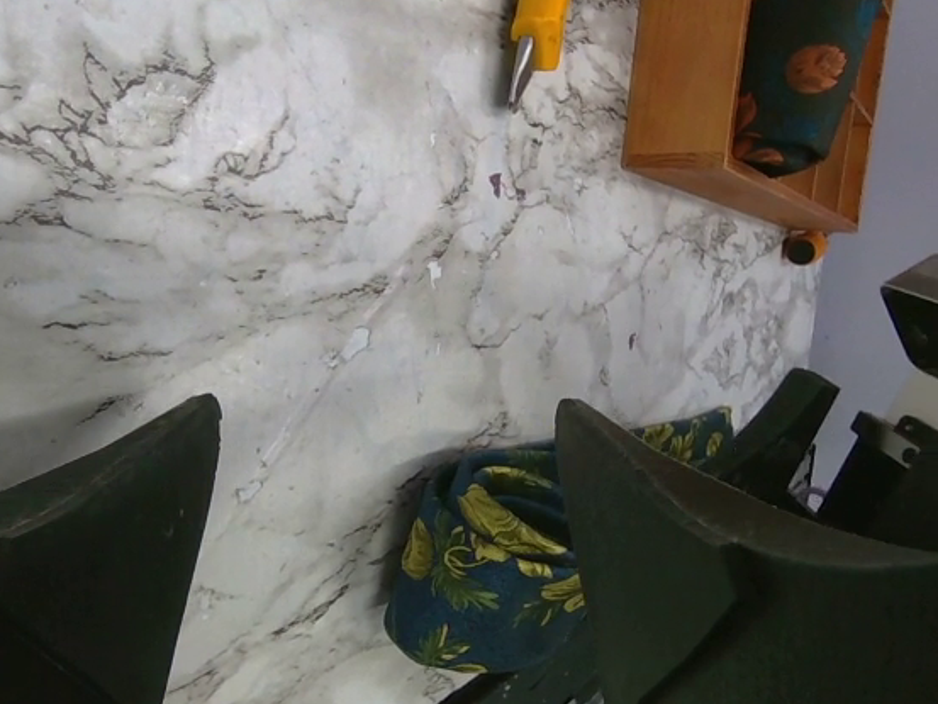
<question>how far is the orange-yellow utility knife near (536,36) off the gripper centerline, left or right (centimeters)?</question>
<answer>4.8cm to the right</answer>
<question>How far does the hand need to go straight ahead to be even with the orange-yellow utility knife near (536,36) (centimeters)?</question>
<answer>roughly 14.2cm</answer>
